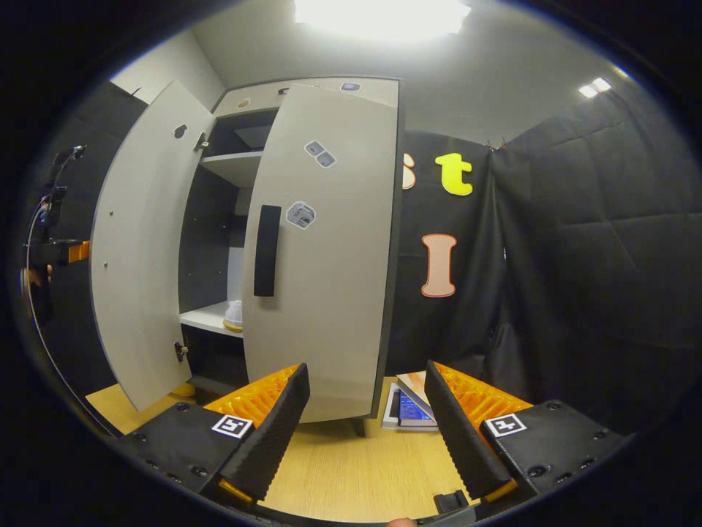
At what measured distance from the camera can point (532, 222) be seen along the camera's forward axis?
728mm

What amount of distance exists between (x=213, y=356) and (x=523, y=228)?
127.8cm

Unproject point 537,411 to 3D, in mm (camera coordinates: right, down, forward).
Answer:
(76, 70, 53)

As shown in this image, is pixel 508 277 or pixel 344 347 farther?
pixel 508 277

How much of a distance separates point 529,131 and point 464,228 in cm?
68.7

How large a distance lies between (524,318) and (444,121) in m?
1.228

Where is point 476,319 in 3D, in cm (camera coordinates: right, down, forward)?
(57.4, 29.2, 93.7)

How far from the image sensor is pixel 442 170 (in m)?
0.999

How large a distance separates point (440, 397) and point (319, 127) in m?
0.496

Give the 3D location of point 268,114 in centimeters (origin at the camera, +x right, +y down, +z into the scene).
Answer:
(-22.7, -44.6, 47.1)

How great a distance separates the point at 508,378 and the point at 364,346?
0.827 metres

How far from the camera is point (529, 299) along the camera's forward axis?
28.95 inches

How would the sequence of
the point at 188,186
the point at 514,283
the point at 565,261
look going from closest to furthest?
1. the point at 188,186
2. the point at 565,261
3. the point at 514,283

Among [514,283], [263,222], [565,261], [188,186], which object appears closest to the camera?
[263,222]

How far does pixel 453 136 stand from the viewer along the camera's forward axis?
1028 millimetres

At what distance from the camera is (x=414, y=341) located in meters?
0.946

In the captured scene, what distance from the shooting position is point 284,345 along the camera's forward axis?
384 mm

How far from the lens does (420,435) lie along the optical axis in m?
0.431

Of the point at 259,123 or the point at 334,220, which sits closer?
the point at 334,220

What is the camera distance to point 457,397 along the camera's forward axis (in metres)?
0.093

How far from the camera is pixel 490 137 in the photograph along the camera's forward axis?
1.033 meters

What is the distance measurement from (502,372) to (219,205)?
4.308 feet

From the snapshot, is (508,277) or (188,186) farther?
(508,277)
